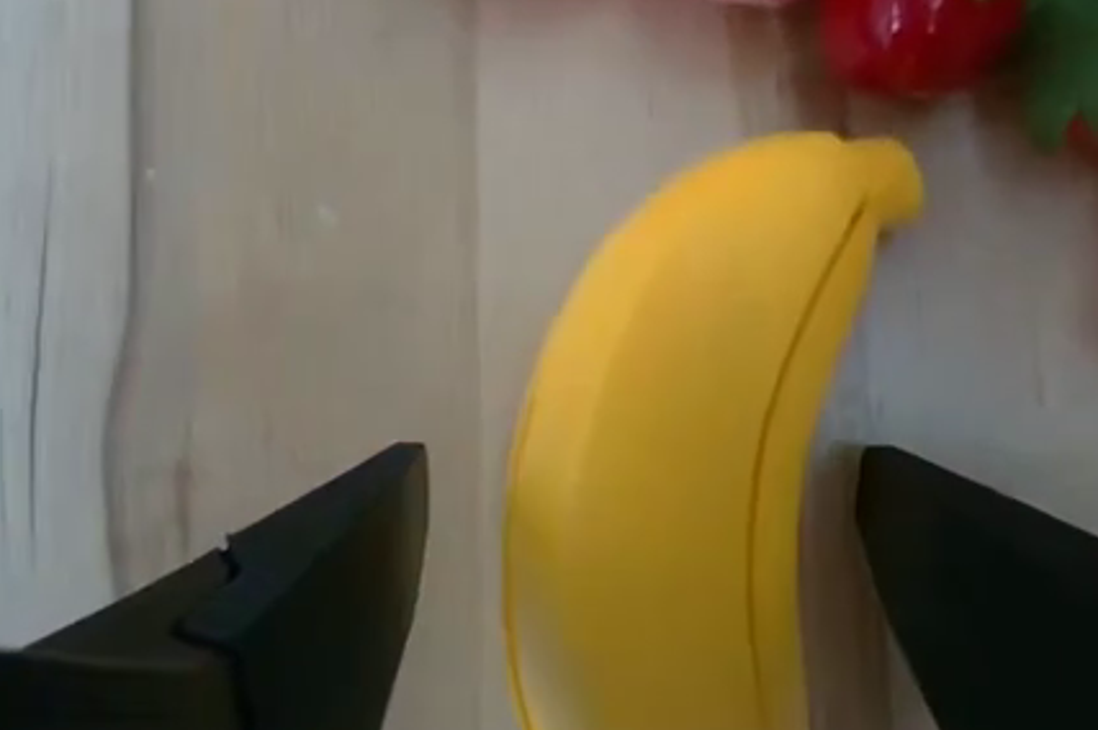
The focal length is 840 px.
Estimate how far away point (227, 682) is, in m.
0.056
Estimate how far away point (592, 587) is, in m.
0.088
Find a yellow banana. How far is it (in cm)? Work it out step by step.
Location: (677, 456)
Opposite edges: (517, 424), (804, 480)
Size in the image = √((804 − 517)² + (480 − 424)²) = 292 px
Real size ≈ 3.3 cm
Depth = focal length × real size ÷ size in the image = 840 × 3.3 ÷ 292 = 9.5 cm
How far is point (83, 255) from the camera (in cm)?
12.7
